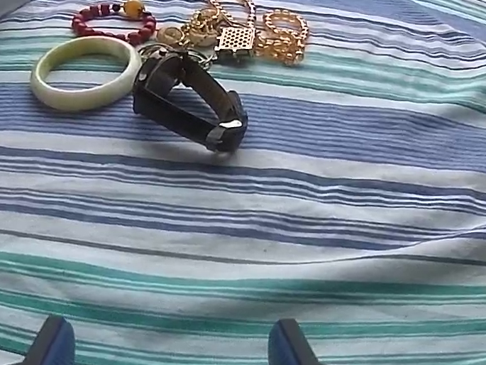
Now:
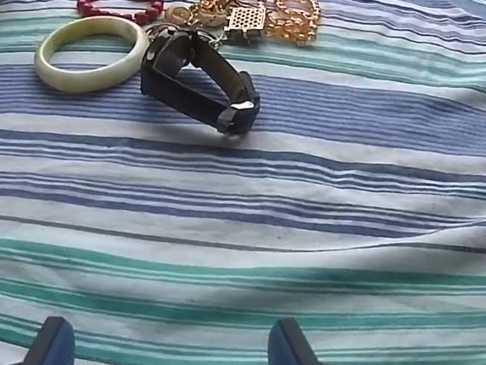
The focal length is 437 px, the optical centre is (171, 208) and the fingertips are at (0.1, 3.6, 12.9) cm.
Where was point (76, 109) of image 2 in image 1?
[70, 126]
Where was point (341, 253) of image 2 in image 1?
[325, 265]
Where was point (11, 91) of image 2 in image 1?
[7, 108]
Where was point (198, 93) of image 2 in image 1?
[189, 112]
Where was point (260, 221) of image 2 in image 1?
[247, 235]
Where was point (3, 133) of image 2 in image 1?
out of view
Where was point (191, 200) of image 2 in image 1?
[181, 215]
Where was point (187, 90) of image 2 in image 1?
[178, 109]
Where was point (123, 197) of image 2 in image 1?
[116, 212]
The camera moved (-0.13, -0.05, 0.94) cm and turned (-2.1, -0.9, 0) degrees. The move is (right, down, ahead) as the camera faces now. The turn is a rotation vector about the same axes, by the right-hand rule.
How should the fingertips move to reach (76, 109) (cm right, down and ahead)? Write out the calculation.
Match in image 1: (70, 126)
Lens distortion: small
Without the rotation = (70, 126) rotated by (2.1, 0.9, 0) degrees = (76, 110)
Disparity in y = 110 - 109 = 1 px, too small to triangulate
Depth ≈ 25.7 cm
Right of the camera ≈ -5.8 cm
Down from the camera ≈ -6.1 cm
From the fingertips = (right, down, depth) - fingertips = (-5.8, -6.1, 25.7) - (0.1, 3.6, 12.9) = (-5.9, -9.7, 12.8) cm
Would the fingertips close on that exact spot? no
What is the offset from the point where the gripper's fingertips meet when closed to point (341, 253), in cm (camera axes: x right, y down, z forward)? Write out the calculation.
Match in image 1: (325, 265)
Lens distortion: too large to triangulate
Depth ≈ 18.9 cm
Right of the camera ≈ 7.8 cm
Down from the camera ≈ 2.1 cm
From the fingertips = (right, down, depth) - fingertips = (7.8, 2.1, 18.9) - (0.1, 3.6, 12.9) = (7.7, -1.5, 6.0) cm
Would the fingertips close on that exact spot? no
